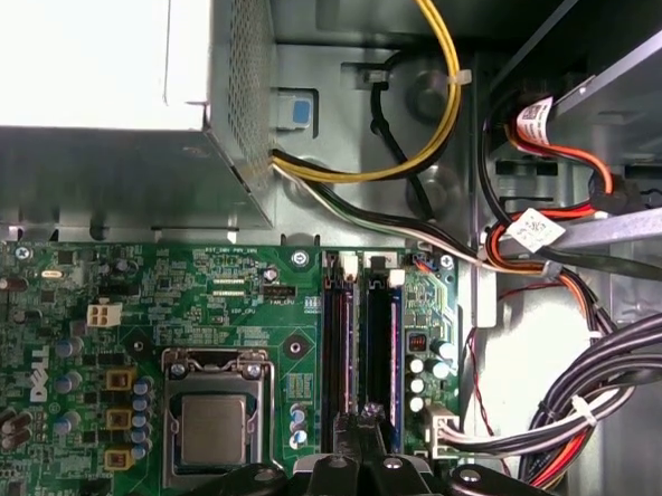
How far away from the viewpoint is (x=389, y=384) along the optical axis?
0.201m

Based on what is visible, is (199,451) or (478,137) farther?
(478,137)

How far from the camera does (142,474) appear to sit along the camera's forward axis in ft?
0.674

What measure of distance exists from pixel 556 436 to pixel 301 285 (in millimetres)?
125

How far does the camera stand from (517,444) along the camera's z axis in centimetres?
17.0

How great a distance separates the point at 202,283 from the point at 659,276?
189 mm

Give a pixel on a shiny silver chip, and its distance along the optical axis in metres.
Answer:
(215,429), 0.204 metres

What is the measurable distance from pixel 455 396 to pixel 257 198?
0.137m

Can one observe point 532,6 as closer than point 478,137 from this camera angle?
Yes

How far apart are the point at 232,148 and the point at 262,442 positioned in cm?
15.6

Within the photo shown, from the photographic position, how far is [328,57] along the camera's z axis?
0.238 m

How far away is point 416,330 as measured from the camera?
21.4 cm

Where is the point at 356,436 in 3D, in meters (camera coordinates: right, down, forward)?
(0.007, 0.055, 0.127)

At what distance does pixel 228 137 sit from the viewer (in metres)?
0.098

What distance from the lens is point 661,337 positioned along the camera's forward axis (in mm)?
156

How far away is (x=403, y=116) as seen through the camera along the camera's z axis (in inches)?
9.34

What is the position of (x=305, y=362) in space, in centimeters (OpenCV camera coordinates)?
(-1.2, 5.6, 21.4)

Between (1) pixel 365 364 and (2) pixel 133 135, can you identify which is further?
(1) pixel 365 364
